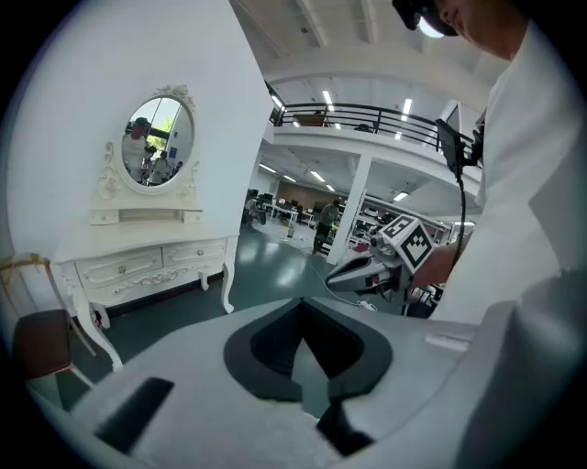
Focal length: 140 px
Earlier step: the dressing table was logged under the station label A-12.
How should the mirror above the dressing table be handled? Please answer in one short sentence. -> Hold it gently by its frame and avoid pressing on the glass.
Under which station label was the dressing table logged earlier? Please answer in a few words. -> Station label A-12
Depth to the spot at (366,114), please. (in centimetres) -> 247.8 centimeters.
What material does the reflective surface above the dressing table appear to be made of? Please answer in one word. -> Glass
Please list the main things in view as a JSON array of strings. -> ["dressing table", "mirror", "chair", "gripper", "black-and-white square marker", "railing", "pillar", "ceiling lights", "person"]
